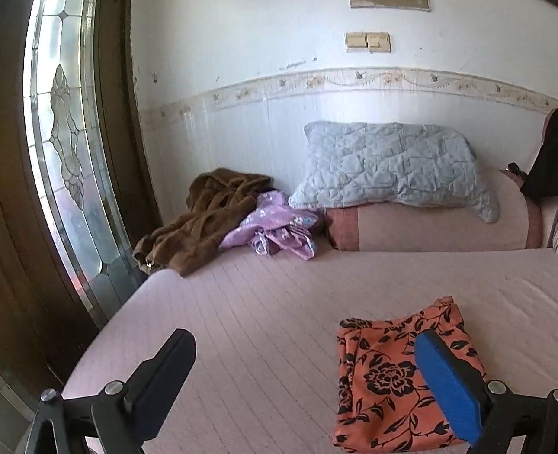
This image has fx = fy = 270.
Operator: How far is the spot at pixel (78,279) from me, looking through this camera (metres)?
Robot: 0.767 m
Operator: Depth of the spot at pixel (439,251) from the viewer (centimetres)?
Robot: 70.9 cm
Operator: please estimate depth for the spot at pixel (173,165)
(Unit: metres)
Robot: 1.201 m
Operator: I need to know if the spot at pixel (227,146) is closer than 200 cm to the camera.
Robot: Yes
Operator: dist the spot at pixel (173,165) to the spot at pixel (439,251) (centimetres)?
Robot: 118.1 cm
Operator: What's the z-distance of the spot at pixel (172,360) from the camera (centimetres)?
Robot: 9.0 cm
